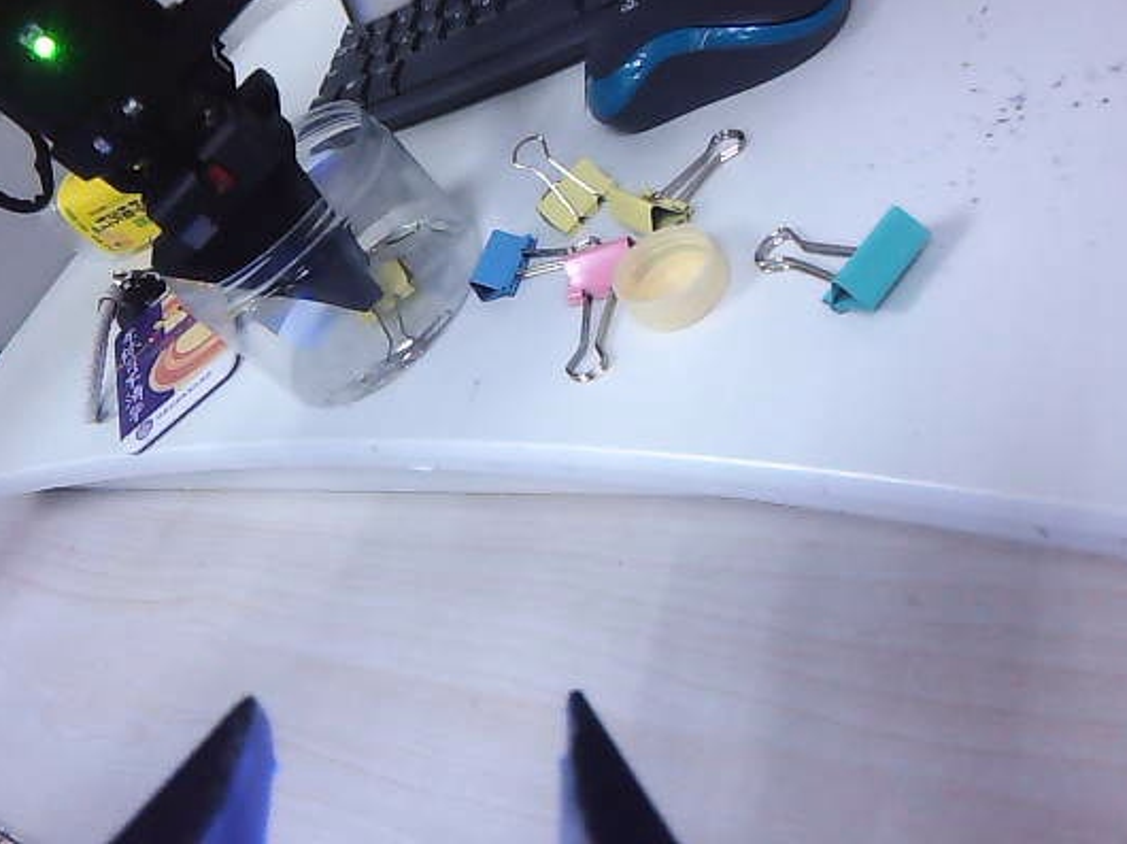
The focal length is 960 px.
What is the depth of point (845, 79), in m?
0.308
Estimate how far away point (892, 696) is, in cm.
23.5
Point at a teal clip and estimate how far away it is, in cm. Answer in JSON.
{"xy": [898, 239], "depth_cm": 23.8}
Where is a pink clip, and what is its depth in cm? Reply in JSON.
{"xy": [592, 264], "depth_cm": 31.1}
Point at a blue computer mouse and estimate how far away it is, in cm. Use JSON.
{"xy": [700, 35], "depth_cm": 32.4}
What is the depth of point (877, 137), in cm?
28.2
